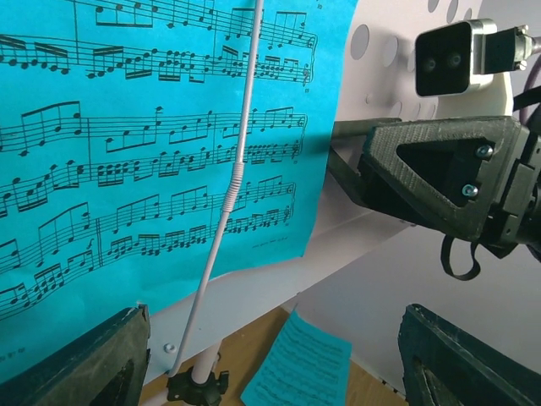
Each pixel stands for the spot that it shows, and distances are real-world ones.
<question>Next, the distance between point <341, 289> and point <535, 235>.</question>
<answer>~63.0 centimetres</answer>
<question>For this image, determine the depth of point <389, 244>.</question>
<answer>~75.6 centimetres</answer>
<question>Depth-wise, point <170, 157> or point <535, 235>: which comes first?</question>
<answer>point <170, 157></answer>
